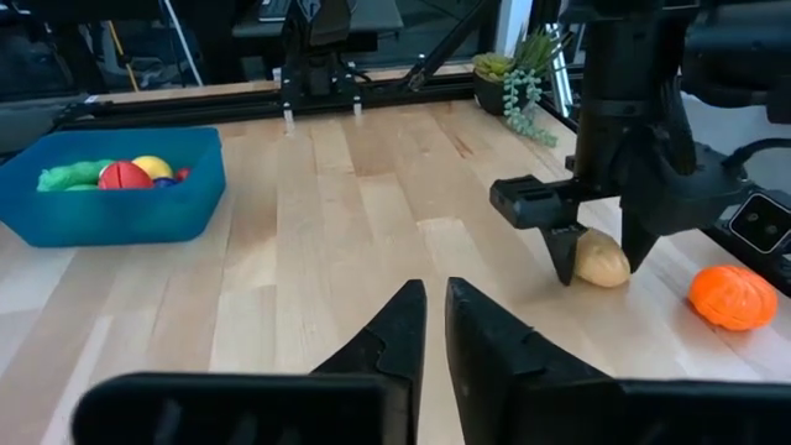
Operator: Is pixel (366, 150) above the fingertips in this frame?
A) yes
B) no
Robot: A)
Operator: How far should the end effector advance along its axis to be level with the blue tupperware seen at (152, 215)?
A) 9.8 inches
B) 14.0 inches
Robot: A)
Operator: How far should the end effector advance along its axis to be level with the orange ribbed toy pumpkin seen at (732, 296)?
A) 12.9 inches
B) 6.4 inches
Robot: B)
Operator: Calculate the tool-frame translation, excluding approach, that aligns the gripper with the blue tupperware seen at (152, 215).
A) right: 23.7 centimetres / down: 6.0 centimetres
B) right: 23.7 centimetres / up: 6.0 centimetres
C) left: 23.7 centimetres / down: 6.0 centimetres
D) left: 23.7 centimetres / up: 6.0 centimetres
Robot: C)
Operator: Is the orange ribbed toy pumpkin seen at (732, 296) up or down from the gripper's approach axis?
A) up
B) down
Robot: B)
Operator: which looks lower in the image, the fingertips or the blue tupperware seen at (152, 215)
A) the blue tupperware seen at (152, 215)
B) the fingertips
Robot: B)
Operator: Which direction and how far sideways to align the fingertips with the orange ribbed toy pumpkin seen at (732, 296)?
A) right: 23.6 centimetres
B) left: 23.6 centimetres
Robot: A)
